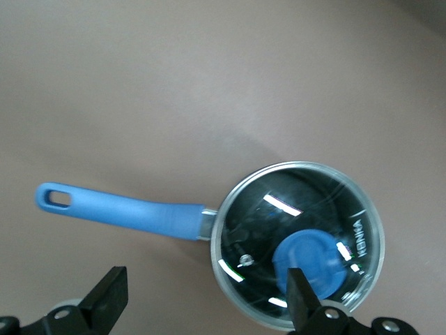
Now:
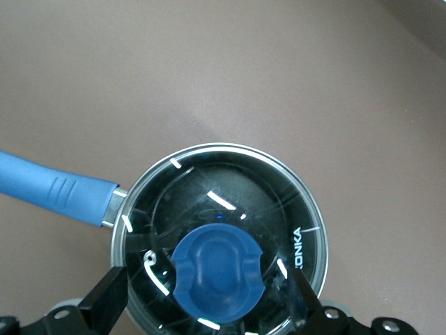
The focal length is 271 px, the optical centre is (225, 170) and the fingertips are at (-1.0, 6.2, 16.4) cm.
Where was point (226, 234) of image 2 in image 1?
[310, 237]
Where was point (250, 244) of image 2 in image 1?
[328, 242]
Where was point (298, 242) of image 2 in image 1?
[359, 231]
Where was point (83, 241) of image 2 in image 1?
[169, 251]
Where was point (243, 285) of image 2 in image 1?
[328, 272]
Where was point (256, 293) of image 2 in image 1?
[339, 276]
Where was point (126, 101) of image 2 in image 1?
[184, 129]
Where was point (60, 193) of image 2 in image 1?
[166, 221]
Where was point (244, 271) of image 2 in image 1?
[326, 261]
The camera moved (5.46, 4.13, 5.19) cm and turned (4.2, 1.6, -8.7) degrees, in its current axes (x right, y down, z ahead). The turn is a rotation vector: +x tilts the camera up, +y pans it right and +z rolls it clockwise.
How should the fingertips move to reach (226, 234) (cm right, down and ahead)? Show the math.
Match in image 1: (310, 237)
Lens distortion: small
With the camera's turn undone = (310, 237) rotated by (-4.2, -1.6, 8.7) degrees = (291, 270)
Shift in x = 291 - 226 = 65 px
Pixels from centre = 291 - 225 = 66 px
Depth = (focal length · move right - pixels from centre · move ahead) / shift = (271 · 5.46 - 66 · 5.19) / 65 = (1479.66 - 342.54) / 65 = 1137.12 / 65 = 17.5 cm
Right of the camera = (x - centre x) · depth / focal length = (226 - 225) · 17.5 / 271 = 0.1 cm
Down from the camera = (y - centre y) · depth / focal length = (234 - 170) · 17.5 / 271 = 4.1 cm
From the fingertips = (right, down, depth) - fingertips = (0.1, 4.1, 17.5) - (-1.0, 6.2, 16.4) = (1.1, -2.1, 1.1) cm
Would closing now pinch that exact spot? no
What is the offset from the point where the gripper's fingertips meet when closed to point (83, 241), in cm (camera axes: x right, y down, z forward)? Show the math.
Match in image 1: (169, 251)
Lens distortion: small
With the camera's turn undone = (169, 251) rotated by (-4.2, -1.6, 8.7) degrees = (146, 263)
Shift in x = 146 - 83 = 63 px
Pixels from centre = 146 - 225 = -79 px
Depth = (focal length · move right - pixels from centre · move ahead) / shift = (271 · 5.46 - (-79) · 5.19) / 63 = (1479.66 - (-410.01)) / 63 = 1889.67 / 63 = 30.0 cm
Right of the camera ≈ -15.9 cm
Down from the camera ≈ 7.9 cm
From the fingertips = (right, down, depth) - fingertips = (-15.9, 7.9, 30.0) - (-1.0, 6.2, 16.4) = (-14.9, 1.7, 13.6) cm
Would closing now pinch that exact spot? no
